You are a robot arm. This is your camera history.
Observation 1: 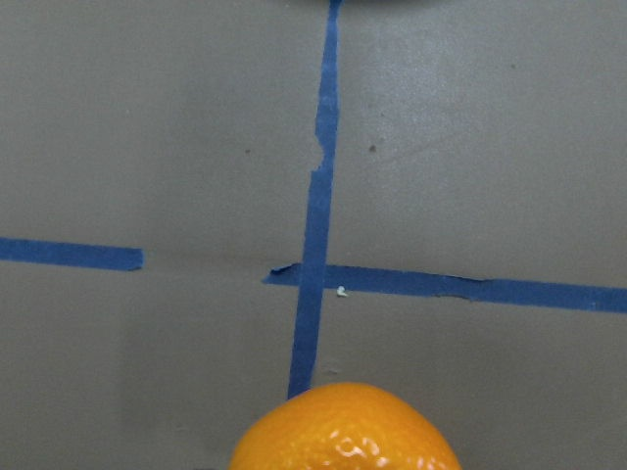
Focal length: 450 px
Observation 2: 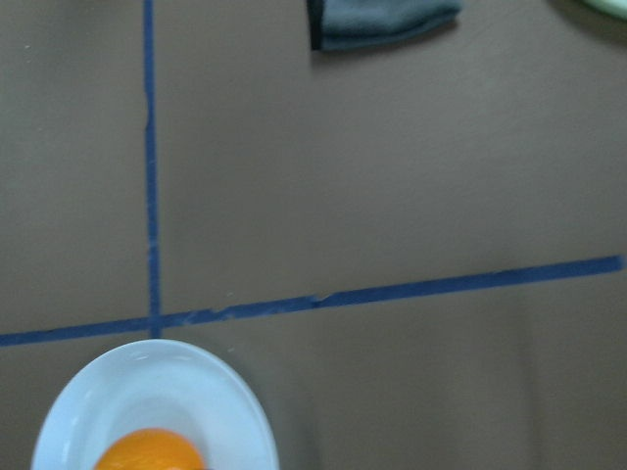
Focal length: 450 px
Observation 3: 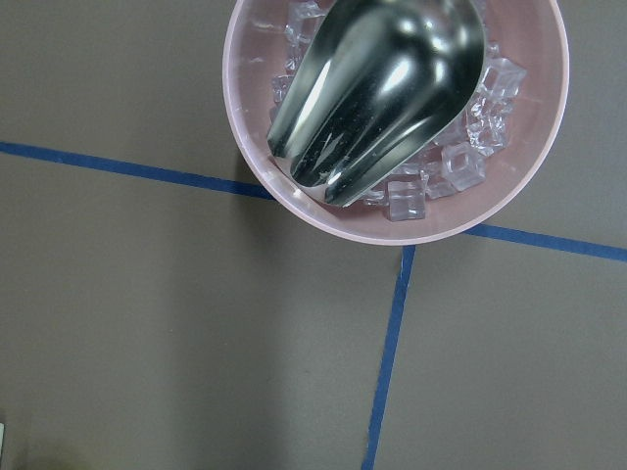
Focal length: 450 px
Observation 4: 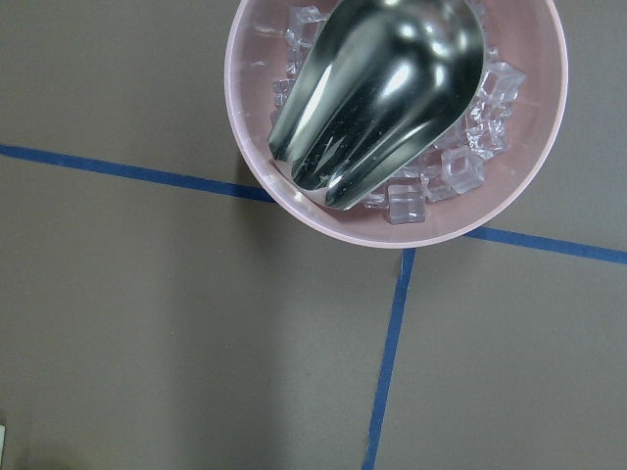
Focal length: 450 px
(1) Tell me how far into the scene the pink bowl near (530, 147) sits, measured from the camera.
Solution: 11.1 inches
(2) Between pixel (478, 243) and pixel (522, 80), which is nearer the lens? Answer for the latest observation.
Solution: pixel (522, 80)
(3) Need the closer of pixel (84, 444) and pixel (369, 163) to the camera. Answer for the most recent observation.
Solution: pixel (369, 163)
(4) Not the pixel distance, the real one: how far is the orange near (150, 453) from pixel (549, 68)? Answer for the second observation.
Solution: 15.5 inches
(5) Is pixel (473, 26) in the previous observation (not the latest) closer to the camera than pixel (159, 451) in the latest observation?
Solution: yes
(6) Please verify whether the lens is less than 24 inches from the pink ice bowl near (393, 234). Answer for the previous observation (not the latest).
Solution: yes
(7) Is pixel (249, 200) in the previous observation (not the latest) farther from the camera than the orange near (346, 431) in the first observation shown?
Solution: yes
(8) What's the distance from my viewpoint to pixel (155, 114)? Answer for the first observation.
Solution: 8.0 inches
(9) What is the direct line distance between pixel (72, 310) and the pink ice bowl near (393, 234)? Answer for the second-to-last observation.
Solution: 10.8 inches
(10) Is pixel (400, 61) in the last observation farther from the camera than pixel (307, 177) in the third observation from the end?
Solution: no
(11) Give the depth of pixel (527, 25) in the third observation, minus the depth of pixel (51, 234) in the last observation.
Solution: -3.6 inches
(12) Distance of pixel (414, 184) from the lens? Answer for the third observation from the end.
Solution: 13.0 inches
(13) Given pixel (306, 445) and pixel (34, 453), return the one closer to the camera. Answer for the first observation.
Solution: pixel (306, 445)
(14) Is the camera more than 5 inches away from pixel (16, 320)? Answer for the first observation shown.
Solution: yes
